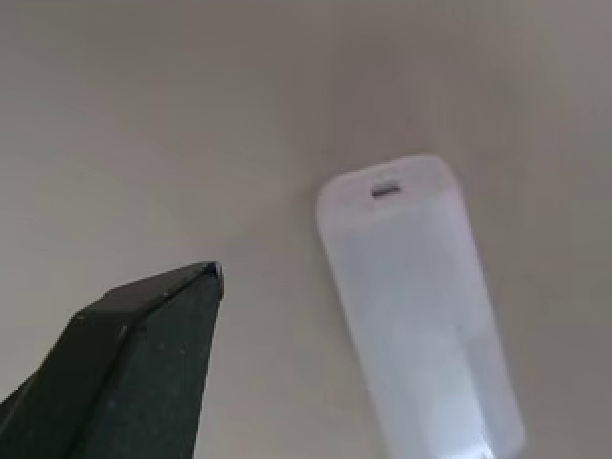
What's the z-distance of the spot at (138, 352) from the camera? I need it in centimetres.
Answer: ~7.6 cm.
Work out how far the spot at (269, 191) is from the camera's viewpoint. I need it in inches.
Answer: ~5.4 in.
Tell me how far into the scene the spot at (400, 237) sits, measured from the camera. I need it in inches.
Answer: ~4.9 in.
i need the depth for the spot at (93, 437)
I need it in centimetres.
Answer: ~6.7 cm.
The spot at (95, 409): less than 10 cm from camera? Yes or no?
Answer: Yes.
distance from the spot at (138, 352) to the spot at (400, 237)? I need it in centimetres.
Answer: ~5.9 cm.
